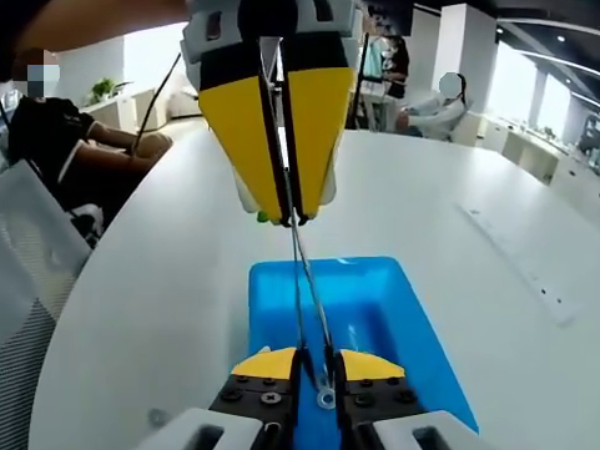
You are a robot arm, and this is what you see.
Looking through the camera, the spot at pixel (373, 410) is about 6.0 cm away.
The spot at pixel (357, 150) is at a depth of 61.6 cm.
Depth-wise, of the spot at pixel (463, 333) and the spot at pixel (487, 218), the nearer is the spot at pixel (463, 333).
